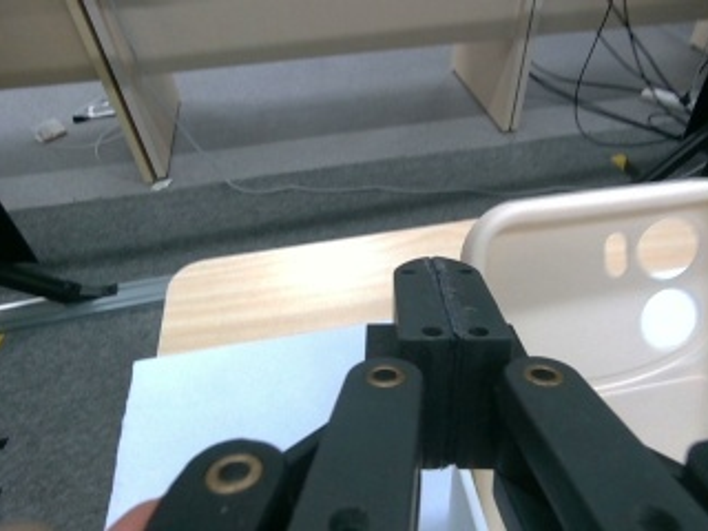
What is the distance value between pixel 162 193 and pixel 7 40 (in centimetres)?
50.7

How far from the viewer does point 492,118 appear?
1.711 metres

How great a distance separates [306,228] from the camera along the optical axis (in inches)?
53.84

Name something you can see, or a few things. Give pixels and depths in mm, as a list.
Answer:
- case [636, 321]: 134 mm

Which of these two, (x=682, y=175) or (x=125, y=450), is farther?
(x=682, y=175)

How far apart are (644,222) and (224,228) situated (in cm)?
134.5

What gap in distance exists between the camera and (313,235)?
134.6cm

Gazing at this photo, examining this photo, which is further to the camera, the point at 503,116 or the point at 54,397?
the point at 503,116

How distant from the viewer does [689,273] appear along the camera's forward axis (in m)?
0.131

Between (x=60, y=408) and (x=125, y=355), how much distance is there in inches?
6.11

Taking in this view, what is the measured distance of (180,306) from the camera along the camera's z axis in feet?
1.070

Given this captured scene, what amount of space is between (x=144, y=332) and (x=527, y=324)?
1.175 metres

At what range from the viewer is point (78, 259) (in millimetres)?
1343

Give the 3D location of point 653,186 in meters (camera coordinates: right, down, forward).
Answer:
(0.081, -0.021, 0.123)

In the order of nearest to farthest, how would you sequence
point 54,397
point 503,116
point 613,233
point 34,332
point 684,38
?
point 613,233
point 54,397
point 34,332
point 503,116
point 684,38

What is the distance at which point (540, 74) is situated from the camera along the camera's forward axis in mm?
1885

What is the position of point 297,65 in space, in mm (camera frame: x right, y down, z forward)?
(-244, -878, 2128)

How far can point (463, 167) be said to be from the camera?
1514 millimetres
